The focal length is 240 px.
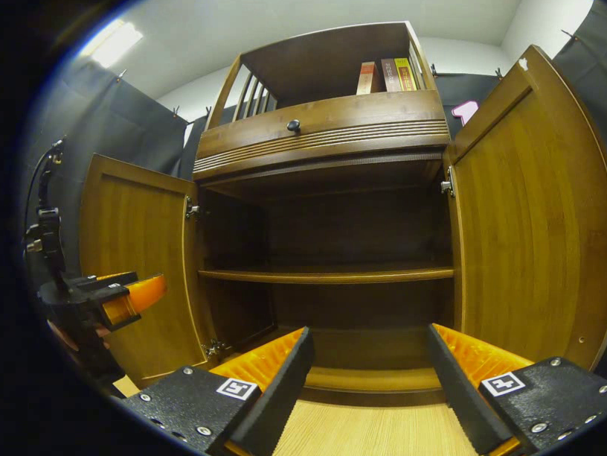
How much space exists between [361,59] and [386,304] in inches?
38.54

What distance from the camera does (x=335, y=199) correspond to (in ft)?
2.520

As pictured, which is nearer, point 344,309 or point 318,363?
point 318,363

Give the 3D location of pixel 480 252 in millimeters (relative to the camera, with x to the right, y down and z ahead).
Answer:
(228, 41, 249)

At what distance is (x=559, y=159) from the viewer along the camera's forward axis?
0.085 m

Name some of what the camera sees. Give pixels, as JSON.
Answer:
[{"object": "light wooden floor", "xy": [368, 443]}]

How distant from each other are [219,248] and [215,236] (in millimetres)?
38

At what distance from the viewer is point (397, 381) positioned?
397 millimetres

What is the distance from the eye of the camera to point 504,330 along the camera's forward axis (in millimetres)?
170

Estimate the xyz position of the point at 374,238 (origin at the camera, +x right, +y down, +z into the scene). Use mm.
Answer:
(217, 39, 711)

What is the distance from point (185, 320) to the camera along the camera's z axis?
0.481 meters

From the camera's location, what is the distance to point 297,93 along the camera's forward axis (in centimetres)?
91.6

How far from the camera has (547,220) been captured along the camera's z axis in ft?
0.363

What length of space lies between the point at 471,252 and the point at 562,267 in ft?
0.636

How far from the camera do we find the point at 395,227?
0.688 meters

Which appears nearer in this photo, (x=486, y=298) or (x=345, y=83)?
(x=486, y=298)

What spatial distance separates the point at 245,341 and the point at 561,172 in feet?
2.634

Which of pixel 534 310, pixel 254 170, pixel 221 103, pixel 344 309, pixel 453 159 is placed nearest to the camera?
pixel 534 310
